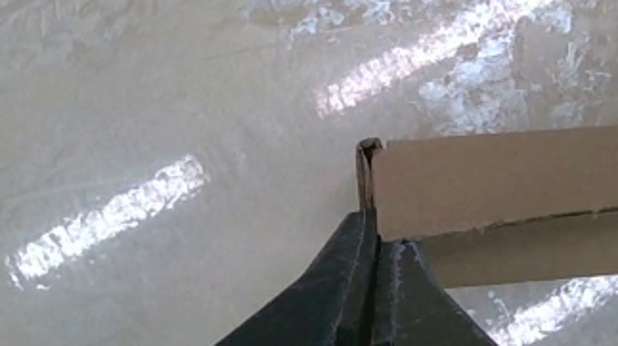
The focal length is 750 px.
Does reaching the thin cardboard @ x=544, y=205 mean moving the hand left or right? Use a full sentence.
The lateral correction needed for the thin cardboard is to the right.
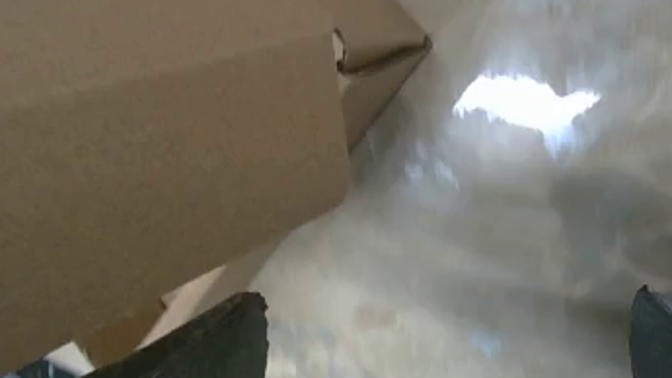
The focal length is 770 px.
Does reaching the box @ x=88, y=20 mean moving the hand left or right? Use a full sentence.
The lateral correction needed for the box @ x=88, y=20 is to the left.
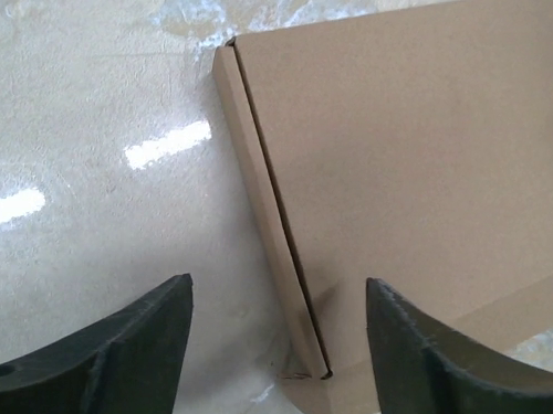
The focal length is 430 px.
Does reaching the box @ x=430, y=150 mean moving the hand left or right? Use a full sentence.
The lateral correction needed for the box is to the right.
